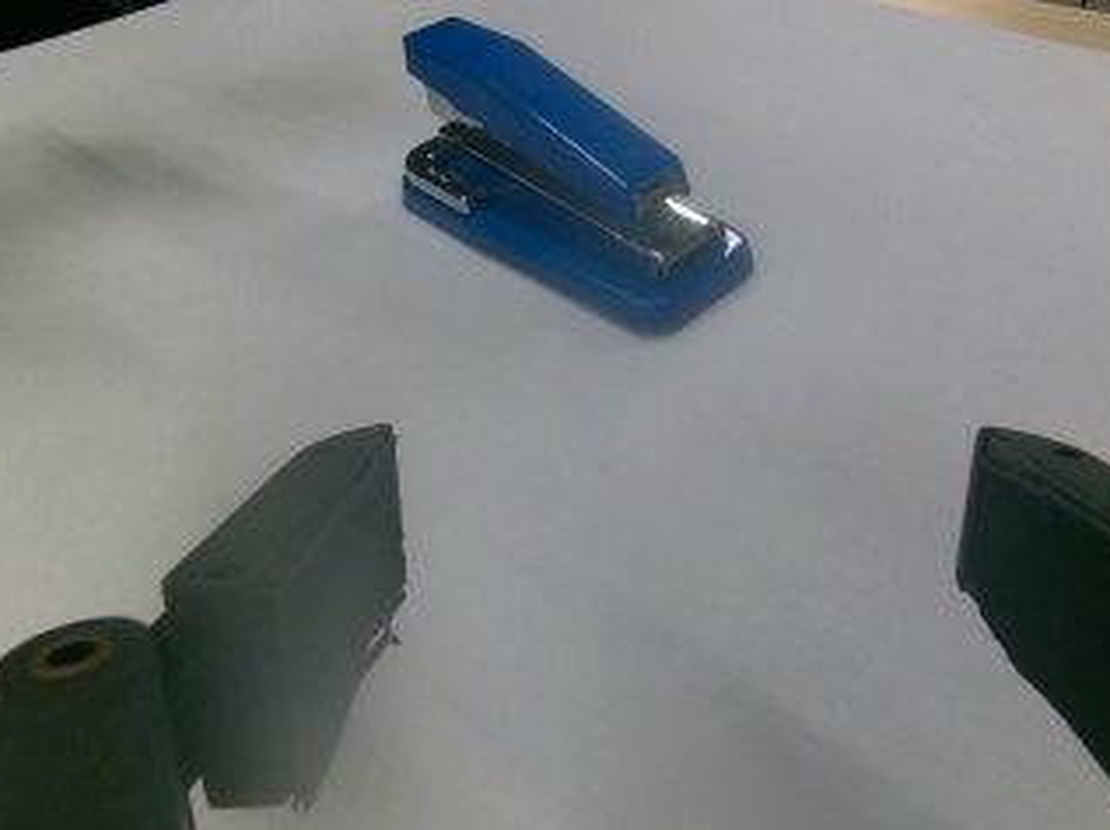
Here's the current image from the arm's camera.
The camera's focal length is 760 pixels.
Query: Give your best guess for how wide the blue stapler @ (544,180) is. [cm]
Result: 5.6 cm
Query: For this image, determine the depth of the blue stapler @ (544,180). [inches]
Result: 9.5 in
